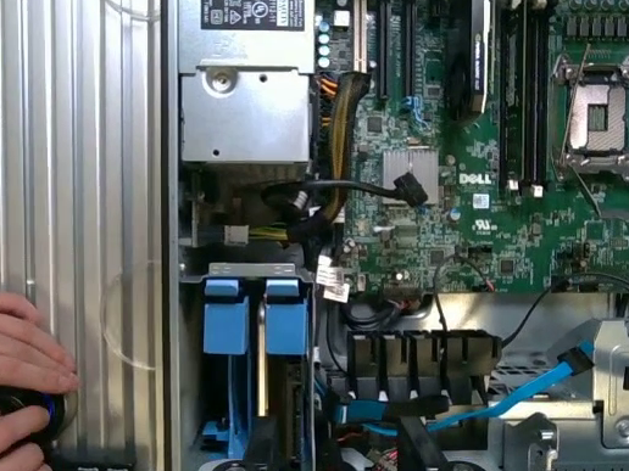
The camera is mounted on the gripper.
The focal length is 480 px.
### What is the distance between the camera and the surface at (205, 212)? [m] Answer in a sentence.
Seen from the camera, the surface at (205, 212) lies at a depth of 0.272 metres.

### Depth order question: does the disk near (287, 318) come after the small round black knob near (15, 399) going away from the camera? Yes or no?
No

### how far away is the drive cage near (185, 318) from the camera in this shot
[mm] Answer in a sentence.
The drive cage near (185, 318) sits 244 millimetres from the camera.

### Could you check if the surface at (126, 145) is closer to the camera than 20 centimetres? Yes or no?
No

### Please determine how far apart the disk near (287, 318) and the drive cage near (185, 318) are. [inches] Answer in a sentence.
Measured in 3D, the distance from the disk near (287, 318) to the drive cage near (185, 318) is 2.1 inches.

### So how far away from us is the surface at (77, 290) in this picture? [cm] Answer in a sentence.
Measured from the camera, the surface at (77, 290) is 40.0 centimetres away.

